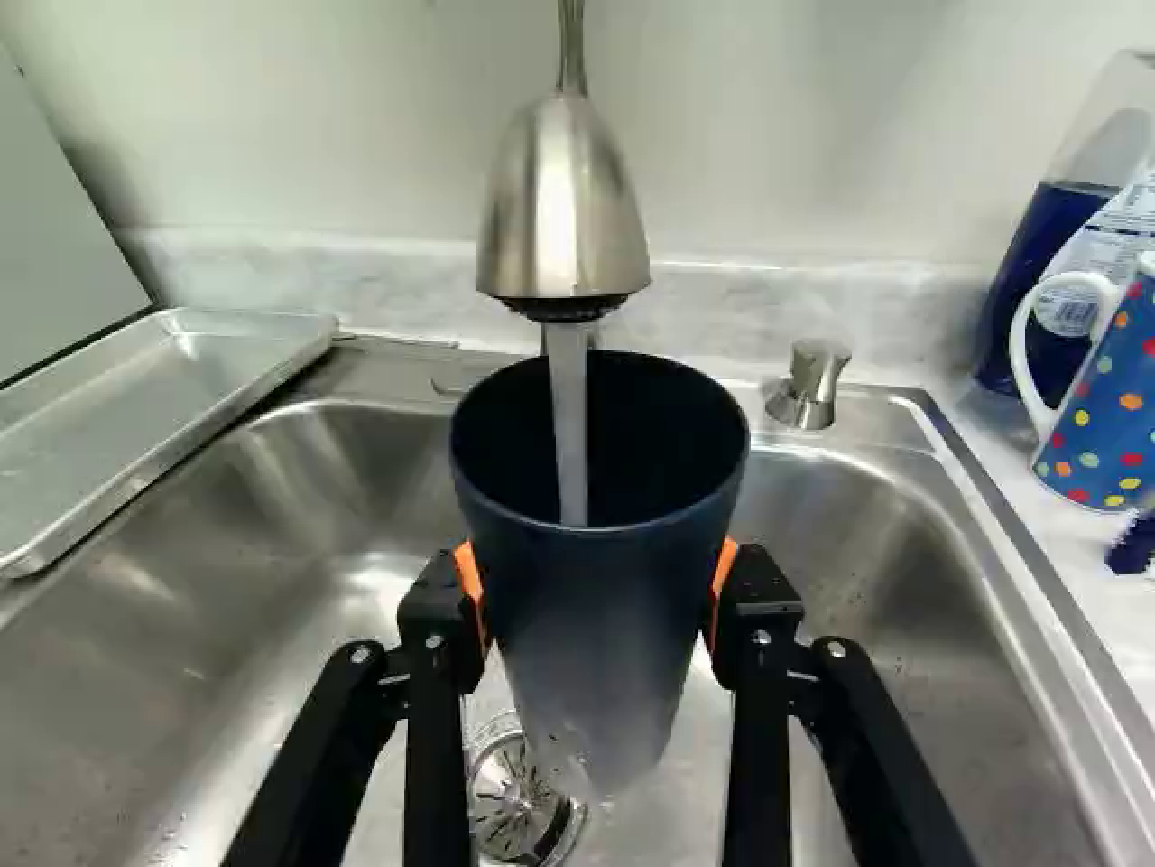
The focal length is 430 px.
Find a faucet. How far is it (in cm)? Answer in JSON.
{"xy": [800, 401], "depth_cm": 34.2}
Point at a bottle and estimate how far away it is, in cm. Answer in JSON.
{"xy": [1069, 185], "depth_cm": 26.2}
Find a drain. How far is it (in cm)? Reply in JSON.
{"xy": [524, 822], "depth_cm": 33.4}
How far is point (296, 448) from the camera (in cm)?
38.2
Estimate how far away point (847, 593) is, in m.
0.333
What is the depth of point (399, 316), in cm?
45.7
